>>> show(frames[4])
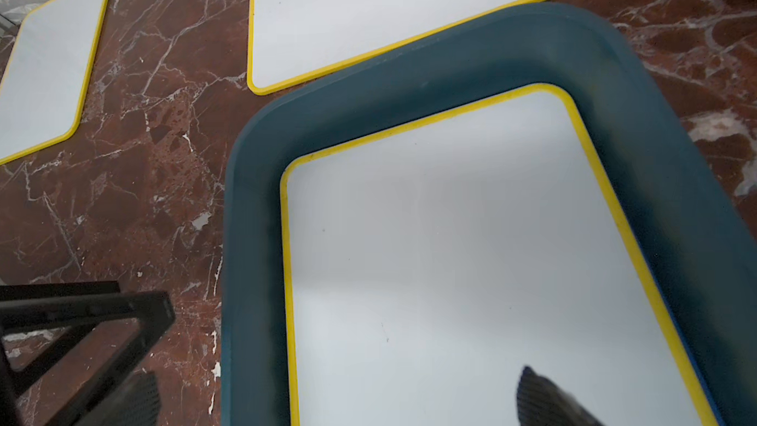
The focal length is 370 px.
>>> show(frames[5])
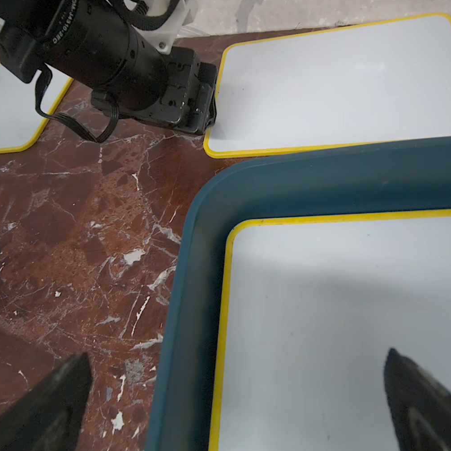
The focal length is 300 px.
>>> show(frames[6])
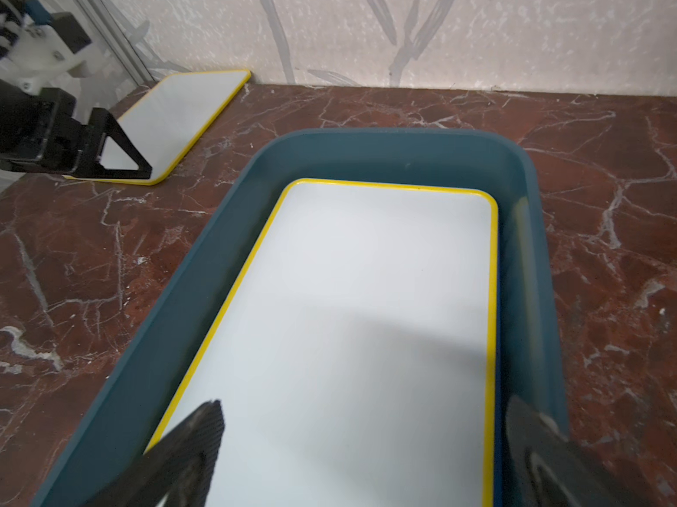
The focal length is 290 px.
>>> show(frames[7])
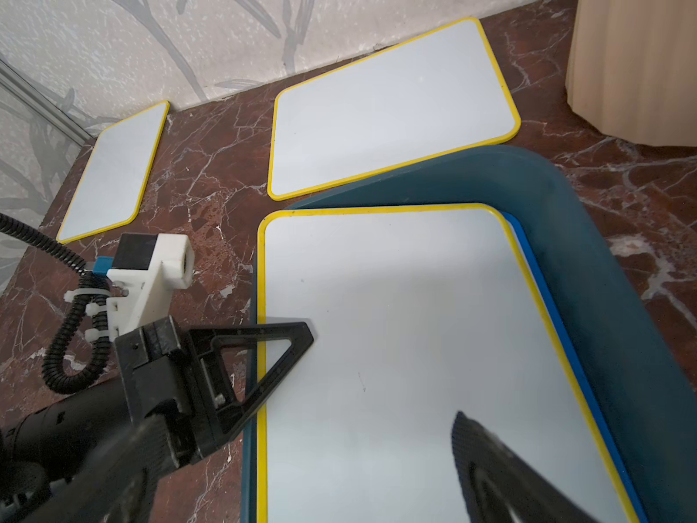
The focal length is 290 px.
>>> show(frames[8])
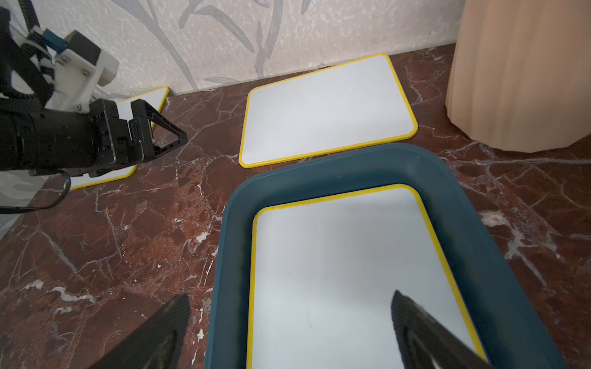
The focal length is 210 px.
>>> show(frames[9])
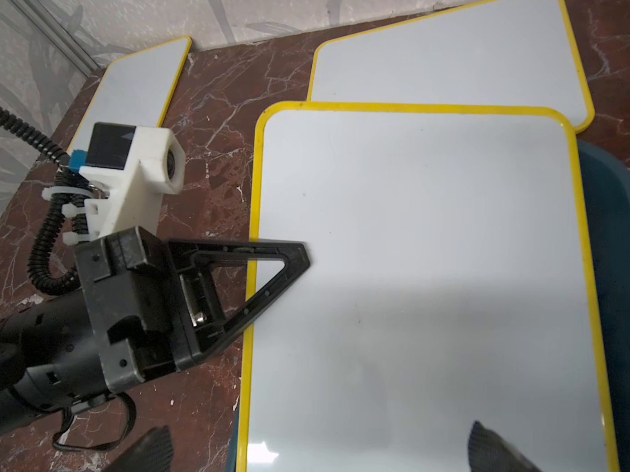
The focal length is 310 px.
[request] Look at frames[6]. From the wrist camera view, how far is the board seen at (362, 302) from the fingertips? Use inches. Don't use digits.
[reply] five inches
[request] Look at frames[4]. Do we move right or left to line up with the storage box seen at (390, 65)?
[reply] right
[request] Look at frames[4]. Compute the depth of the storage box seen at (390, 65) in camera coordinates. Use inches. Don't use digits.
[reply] ten inches
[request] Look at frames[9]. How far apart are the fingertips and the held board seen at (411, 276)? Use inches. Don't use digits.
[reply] five inches
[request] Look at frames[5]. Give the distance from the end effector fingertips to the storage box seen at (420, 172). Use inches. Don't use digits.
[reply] eight inches
